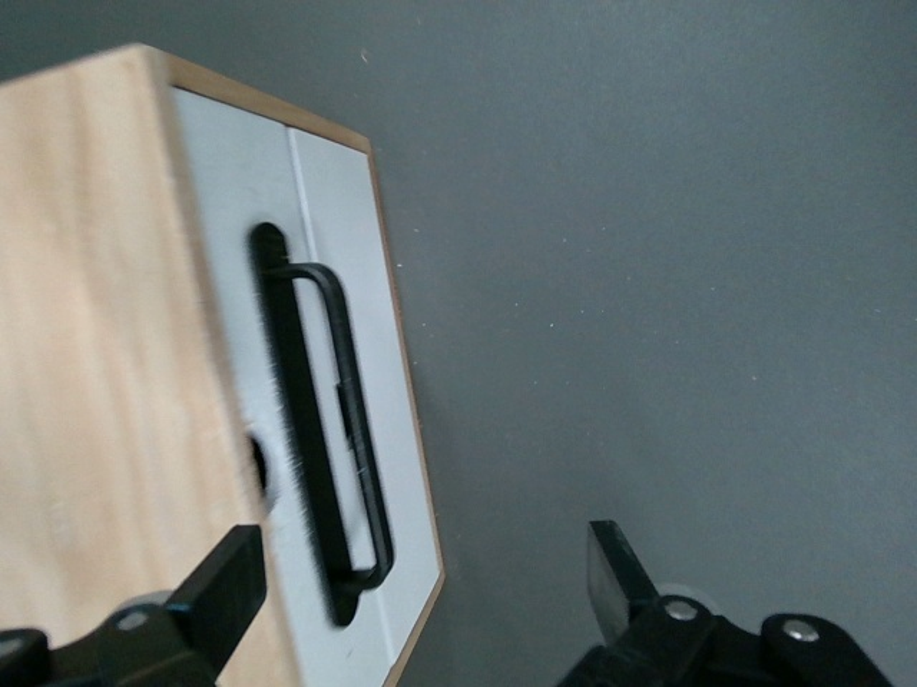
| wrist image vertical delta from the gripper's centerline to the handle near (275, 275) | up 0.088 m |
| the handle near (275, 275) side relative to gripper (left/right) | left |
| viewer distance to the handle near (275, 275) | 0.252 m |
